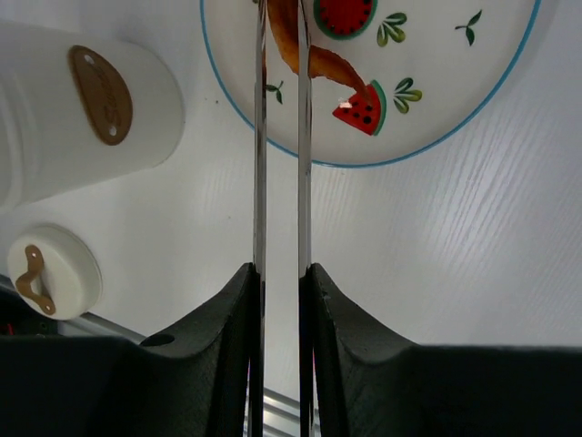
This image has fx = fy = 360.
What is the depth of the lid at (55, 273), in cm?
37.1
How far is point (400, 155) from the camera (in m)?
0.244
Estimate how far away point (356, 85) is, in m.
0.233
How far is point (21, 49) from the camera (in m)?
0.175
